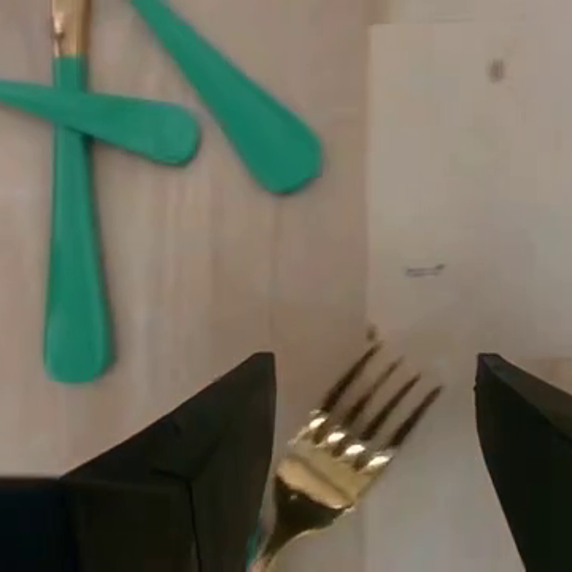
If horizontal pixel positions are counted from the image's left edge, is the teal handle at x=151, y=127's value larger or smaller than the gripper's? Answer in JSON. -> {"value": "smaller"}
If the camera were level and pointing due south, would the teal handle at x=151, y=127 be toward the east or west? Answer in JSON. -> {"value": "east"}
